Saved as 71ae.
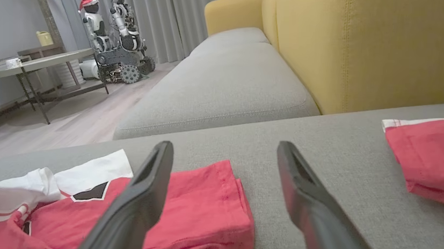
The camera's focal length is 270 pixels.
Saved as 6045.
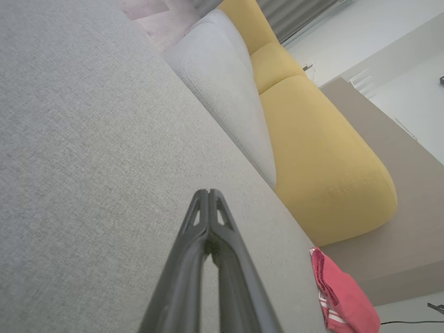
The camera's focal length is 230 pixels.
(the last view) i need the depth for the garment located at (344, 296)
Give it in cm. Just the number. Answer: 50.0
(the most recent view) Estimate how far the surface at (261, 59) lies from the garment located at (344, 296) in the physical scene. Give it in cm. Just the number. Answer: 221.0
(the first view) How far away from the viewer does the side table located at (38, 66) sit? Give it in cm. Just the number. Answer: 194.1
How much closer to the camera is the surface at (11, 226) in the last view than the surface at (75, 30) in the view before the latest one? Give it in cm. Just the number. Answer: 362.1
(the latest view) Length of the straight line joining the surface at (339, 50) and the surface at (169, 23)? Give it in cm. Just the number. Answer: 151.7
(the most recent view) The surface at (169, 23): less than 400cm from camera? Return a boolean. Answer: true
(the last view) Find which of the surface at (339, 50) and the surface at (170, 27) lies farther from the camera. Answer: surface at (339, 50)
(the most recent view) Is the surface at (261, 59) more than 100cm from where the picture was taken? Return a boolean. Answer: true
